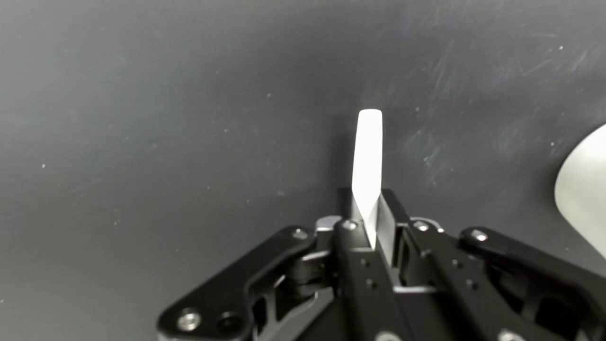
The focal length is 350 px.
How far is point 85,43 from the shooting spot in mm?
152

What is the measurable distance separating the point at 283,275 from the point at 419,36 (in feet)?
0.383

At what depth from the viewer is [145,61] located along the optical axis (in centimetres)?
15.6

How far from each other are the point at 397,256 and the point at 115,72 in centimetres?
14.7

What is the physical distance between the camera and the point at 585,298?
0.092 metres

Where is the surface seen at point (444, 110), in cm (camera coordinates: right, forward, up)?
(6.7, 16.7, 3.0)

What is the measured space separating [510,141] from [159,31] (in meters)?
0.174

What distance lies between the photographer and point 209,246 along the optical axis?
0.663 feet

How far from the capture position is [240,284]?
95 millimetres

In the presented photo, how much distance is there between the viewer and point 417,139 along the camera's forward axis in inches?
6.83

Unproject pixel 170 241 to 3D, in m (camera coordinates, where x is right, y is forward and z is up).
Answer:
(-0.077, 0.200, -0.040)

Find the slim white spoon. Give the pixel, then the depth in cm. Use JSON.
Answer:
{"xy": [368, 152], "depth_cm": 15.9}

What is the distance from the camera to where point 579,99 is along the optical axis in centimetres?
16.5

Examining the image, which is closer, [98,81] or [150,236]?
[98,81]

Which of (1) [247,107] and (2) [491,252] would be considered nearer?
(2) [491,252]

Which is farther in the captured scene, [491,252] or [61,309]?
[61,309]

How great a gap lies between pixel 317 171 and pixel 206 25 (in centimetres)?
8.6

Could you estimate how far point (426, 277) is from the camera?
10.5cm
